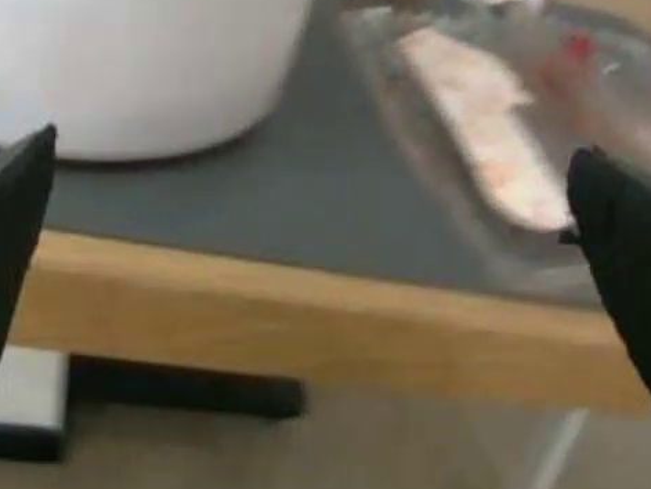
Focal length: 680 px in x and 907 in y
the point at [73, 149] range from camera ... 8.0 inches
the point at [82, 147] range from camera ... 8.0 inches
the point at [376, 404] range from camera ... 55.9 inches
